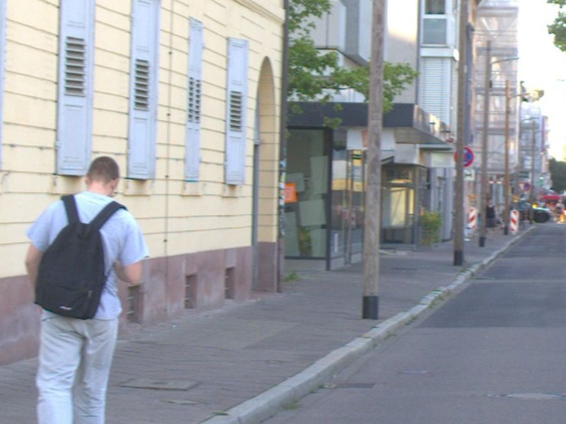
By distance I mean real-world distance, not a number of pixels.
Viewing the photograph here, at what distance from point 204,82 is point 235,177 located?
3.12 m

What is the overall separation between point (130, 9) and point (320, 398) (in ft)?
22.4

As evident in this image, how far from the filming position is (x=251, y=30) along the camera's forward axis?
32.8 metres

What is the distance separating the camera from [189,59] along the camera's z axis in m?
27.7

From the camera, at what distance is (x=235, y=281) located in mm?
31759

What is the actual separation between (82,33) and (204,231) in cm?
765

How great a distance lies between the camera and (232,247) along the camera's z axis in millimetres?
31173

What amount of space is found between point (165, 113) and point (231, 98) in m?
5.51

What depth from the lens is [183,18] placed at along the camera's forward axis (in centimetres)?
2736

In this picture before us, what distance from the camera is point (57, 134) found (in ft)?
68.8

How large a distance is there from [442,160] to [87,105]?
55.5m

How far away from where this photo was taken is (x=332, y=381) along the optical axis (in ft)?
67.5

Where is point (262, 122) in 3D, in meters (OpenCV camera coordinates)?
(-0.30, -1.26, 32.70)

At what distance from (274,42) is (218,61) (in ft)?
16.5

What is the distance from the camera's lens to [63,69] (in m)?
21.3

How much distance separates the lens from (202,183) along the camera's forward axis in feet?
94.3

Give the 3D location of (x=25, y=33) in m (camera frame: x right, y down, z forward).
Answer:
(-2.18, -1.50, 19.57)

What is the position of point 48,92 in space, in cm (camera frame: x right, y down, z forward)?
(-209, -106, 2058)
